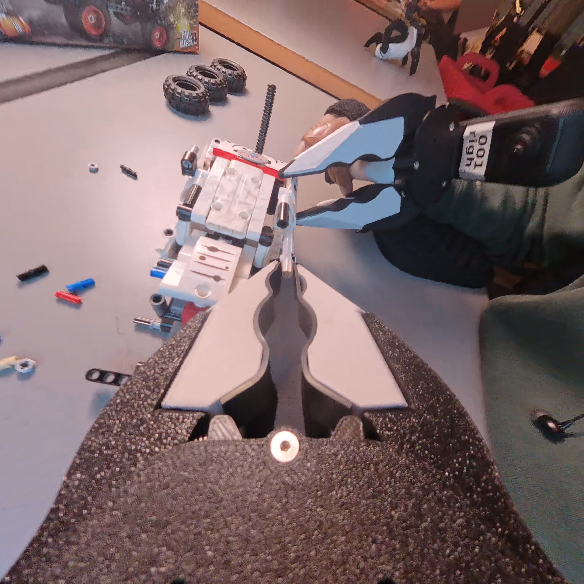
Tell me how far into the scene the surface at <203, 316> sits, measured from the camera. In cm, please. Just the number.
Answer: 9
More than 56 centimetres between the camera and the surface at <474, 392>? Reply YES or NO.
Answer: NO
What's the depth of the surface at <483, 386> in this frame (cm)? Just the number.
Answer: 25
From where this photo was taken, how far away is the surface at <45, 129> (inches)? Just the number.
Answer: 9
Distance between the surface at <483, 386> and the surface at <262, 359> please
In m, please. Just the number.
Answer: 0.28
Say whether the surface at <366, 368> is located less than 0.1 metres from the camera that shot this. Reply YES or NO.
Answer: YES
